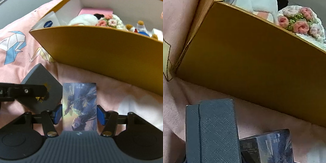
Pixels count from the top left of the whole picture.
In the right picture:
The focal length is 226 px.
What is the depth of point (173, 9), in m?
0.21
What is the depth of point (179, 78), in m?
0.22
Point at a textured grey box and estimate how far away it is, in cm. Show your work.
Position in the image: (213, 157)
Edge pixels: (186, 154), (239, 152)
Size in the image = √((239 - 186)² + (154 - 152)²) = 53 px
True size ≈ 3.1 cm
Depth = focal length × true size / size in the image = 226 × 3.1 / 53 = 13.2 cm
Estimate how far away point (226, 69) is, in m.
0.20
